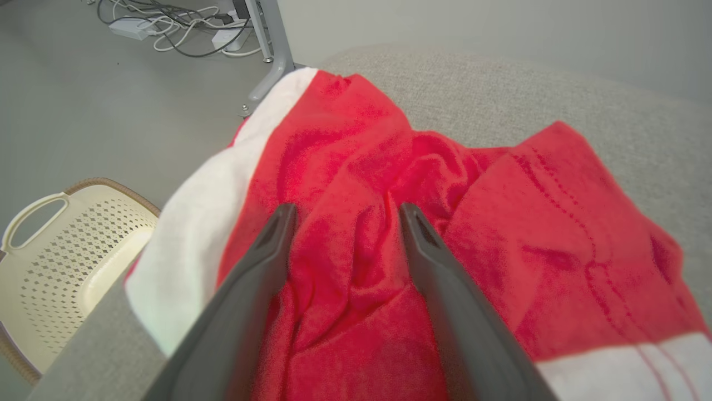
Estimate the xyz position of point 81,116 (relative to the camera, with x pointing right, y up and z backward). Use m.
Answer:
(-0.892, 0.251, -0.837)

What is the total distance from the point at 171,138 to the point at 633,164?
89.7 centimetres

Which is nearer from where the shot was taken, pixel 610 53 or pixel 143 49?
pixel 610 53

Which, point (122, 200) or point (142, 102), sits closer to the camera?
point (122, 200)

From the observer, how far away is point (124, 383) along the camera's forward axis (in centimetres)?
11.2

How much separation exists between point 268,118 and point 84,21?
1802mm

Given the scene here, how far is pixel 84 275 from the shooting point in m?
0.497

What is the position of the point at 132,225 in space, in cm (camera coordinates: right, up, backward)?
(-43.6, -6.1, -51.5)

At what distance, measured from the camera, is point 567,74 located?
20.1 centimetres

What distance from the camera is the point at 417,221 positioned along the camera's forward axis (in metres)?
0.093

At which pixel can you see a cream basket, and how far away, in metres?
(60, 251), 0.457 metres

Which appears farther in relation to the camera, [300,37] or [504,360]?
[300,37]

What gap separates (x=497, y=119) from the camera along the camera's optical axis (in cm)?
16.8

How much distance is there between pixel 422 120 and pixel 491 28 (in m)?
0.382

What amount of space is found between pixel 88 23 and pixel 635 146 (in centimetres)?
189.8

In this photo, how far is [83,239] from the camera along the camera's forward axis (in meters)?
0.485

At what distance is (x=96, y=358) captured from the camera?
0.123 meters

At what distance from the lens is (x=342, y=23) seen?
0.552 meters
